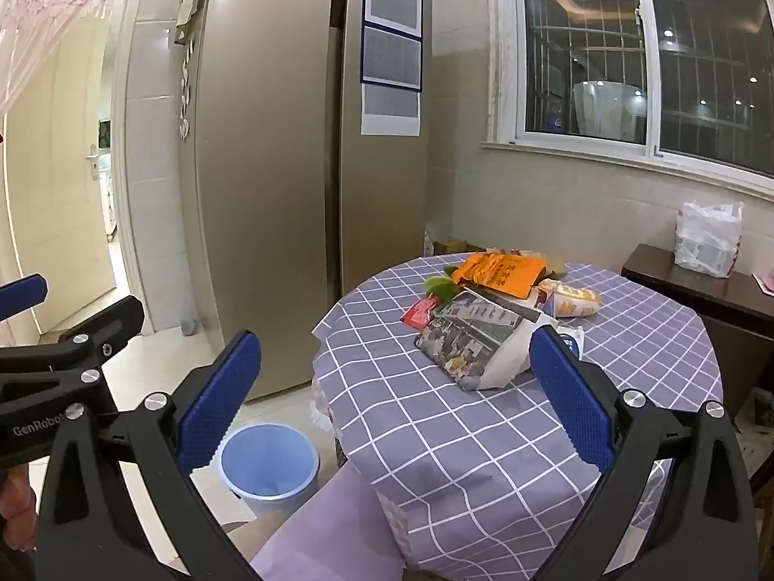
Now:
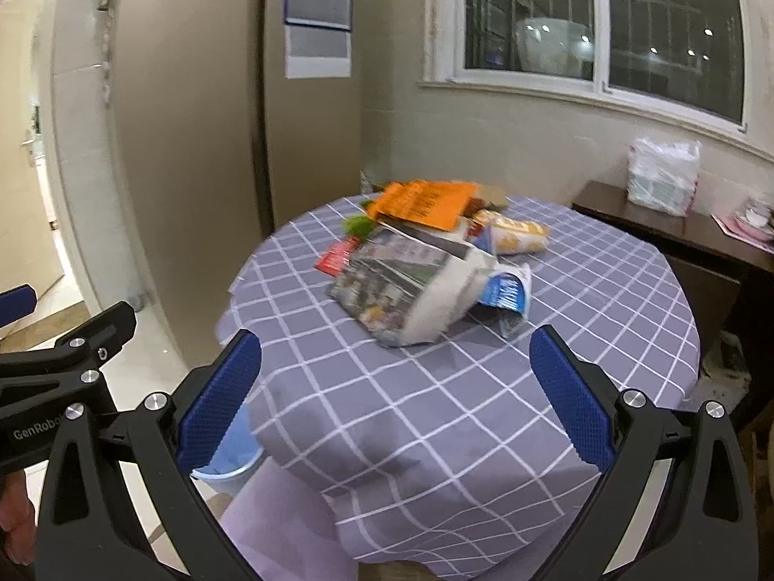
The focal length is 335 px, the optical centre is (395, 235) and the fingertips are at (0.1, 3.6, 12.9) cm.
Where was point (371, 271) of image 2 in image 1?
[455, 328]
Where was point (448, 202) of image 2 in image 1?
[522, 273]
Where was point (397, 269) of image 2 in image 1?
[478, 327]
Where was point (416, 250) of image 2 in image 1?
[495, 313]
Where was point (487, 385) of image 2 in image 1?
[545, 423]
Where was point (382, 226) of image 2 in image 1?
[465, 290]
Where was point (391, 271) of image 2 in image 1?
[473, 329]
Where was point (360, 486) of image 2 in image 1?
[434, 500]
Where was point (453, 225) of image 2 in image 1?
[527, 294]
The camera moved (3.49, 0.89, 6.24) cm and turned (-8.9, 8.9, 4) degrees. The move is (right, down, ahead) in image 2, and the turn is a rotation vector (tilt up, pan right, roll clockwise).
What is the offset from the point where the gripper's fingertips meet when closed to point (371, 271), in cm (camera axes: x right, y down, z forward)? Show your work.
Same point in image 1: (455, 328)
Lens distortion: too large to triangulate
Estimated depth ≈ 29.9 cm
Right of the camera = (x - centre x) * depth / focal length = (371 - 395) * 29.9 / 335 = -2.1 cm
Down from the camera = (y - centre y) * depth / focal length = (271 - 235) * 29.9 / 335 = 3.2 cm
From the fingertips = (right, down, depth) - fingertips = (-2.1, 3.2, 29.9) - (0.1, 3.6, 12.9) = (-2.2, -0.4, 17.0) cm
Between the fingers? no
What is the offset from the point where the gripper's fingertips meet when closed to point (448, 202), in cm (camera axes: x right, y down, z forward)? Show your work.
Same point in image 1: (522, 273)
Lens distortion: too large to triangulate
Estimated depth ≈ 29.6 cm
Right of the camera = (x - centre x) * depth / focal length = (448 - 395) * 29.6 / 335 = 4.7 cm
Down from the camera = (y - centre y) * depth / focal length = (202 - 235) * 29.6 / 335 = -2.9 cm
From the fingertips = (right, down, depth) - fingertips = (4.7, -2.9, 29.6) - (0.1, 3.6, 12.9) = (4.6, -6.5, 16.7) cm
Between the fingers? no
